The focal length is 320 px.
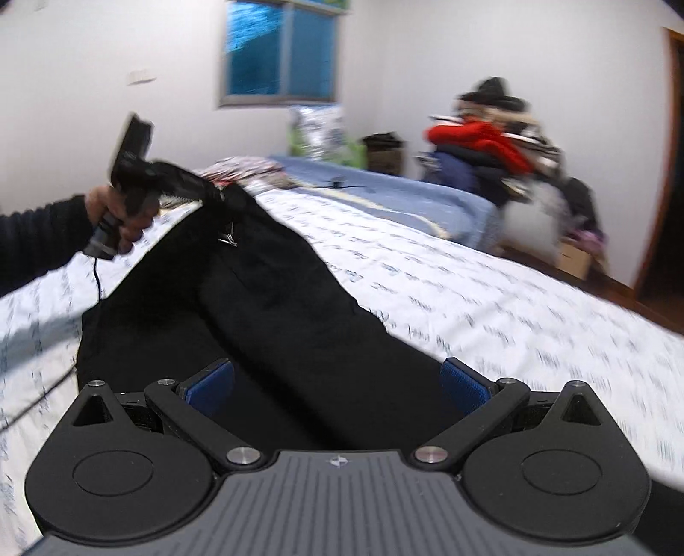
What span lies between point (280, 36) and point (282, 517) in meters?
2.93

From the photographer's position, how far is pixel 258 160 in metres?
1.36

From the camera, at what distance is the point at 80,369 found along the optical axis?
0.26m

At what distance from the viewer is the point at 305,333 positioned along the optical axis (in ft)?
1.07

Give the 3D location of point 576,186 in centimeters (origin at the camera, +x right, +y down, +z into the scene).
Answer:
(160.2, -69.7, 167.0)

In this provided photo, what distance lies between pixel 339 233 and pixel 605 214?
7.036 ft

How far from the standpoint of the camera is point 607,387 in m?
0.27

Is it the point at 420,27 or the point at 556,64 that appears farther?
the point at 420,27

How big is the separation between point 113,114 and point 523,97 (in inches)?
113.68

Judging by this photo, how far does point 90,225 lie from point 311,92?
263.9 centimetres

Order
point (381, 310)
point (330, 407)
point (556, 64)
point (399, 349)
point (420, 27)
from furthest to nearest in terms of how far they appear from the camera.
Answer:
point (420, 27) → point (556, 64) → point (381, 310) → point (399, 349) → point (330, 407)

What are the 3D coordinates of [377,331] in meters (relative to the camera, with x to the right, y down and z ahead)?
(0.040, 0.046, 0.346)

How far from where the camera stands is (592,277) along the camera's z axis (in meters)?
1.73

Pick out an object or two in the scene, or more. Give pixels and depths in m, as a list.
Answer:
- black fabric pants [273, 300]: 0.357 m

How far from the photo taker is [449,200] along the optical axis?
3.494 feet

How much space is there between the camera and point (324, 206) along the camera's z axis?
0.82 metres

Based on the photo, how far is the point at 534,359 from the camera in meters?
0.33

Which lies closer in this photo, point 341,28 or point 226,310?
point 226,310
